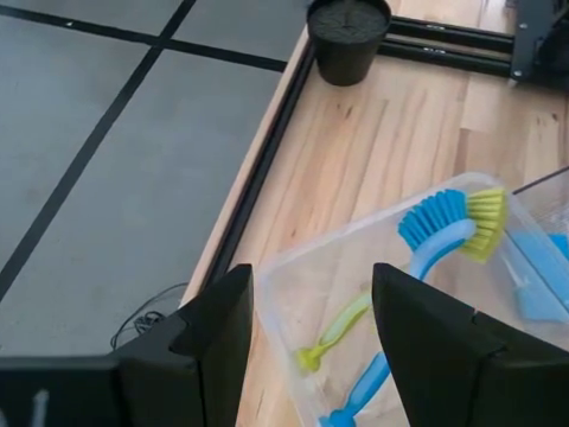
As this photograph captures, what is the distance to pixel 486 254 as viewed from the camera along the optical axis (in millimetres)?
339

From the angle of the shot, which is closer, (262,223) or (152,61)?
(262,223)

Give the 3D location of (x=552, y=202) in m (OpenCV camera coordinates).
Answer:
(0.355, -0.015, 0.506)

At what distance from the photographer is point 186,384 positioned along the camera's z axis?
0.05 metres

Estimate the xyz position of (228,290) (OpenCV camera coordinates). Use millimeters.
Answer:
(-13, 17, 87)

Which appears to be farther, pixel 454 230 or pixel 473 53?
pixel 473 53

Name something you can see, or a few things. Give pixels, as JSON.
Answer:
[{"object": "brush bin", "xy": [291, 279]}]

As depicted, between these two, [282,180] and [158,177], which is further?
[158,177]

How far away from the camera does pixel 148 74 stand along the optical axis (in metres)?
1.86

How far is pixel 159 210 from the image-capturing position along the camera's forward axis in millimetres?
1507

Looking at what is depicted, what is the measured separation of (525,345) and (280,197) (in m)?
0.48

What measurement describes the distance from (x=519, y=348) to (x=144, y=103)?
1.92 metres

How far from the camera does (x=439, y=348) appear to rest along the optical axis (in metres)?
0.07

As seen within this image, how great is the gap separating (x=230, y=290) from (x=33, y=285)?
1.61 m

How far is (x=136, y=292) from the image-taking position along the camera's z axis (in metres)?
1.36

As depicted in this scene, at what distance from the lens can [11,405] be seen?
3.5 cm

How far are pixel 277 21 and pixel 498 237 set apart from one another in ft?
6.38

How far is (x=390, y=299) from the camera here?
3.53 inches
